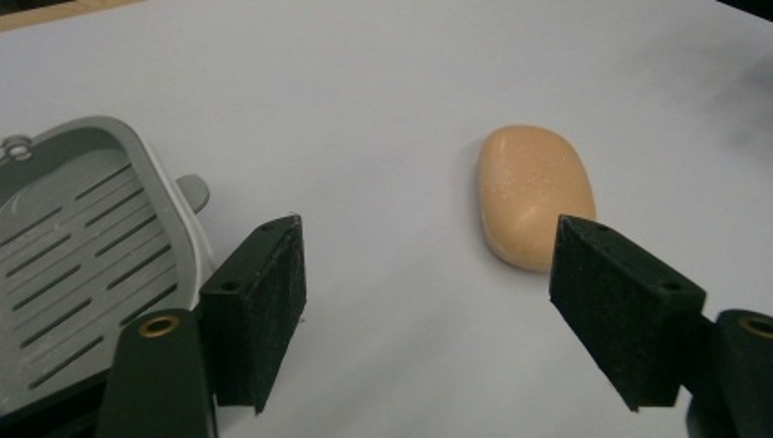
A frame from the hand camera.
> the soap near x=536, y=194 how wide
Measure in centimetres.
5.5 cm
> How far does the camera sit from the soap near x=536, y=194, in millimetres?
188 mm
